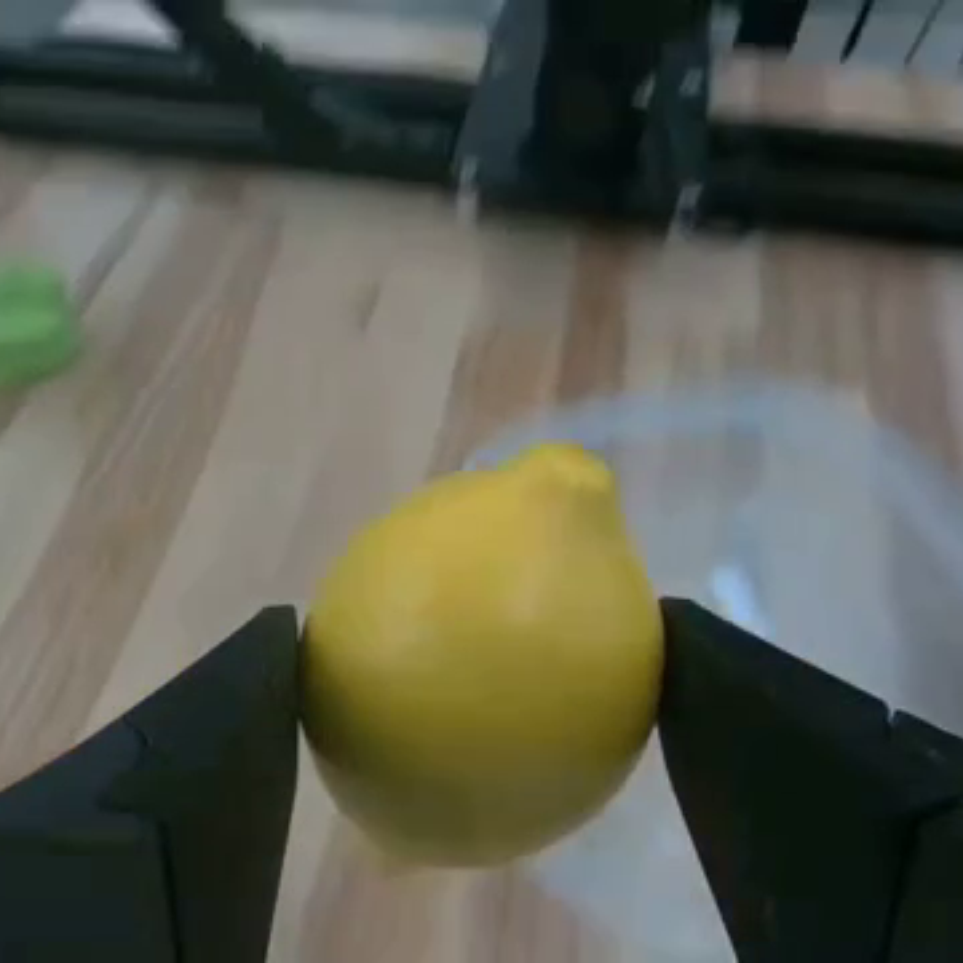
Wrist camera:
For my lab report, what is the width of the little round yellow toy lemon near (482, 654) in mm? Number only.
42
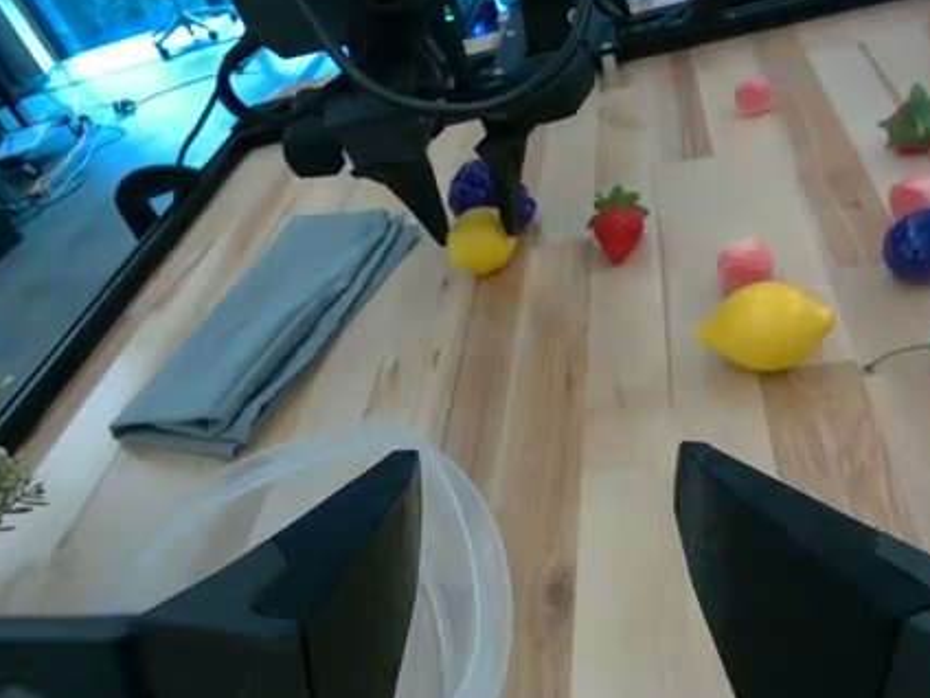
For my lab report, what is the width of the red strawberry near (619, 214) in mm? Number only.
36
